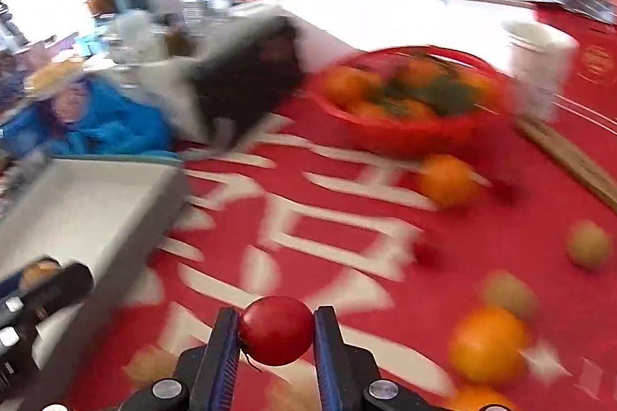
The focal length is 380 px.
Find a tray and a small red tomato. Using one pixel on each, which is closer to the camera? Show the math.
Tray: at (90, 207), depth: about 34.4 cm
Small red tomato: at (276, 338), depth: about 10.7 cm
Compare the depths: 10.7 < 34.4
Closer to the camera: small red tomato
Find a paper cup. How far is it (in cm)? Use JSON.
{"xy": [537, 62], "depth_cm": 24.6}
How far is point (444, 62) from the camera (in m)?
0.258
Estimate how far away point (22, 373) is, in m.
0.098
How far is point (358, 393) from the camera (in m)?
0.076
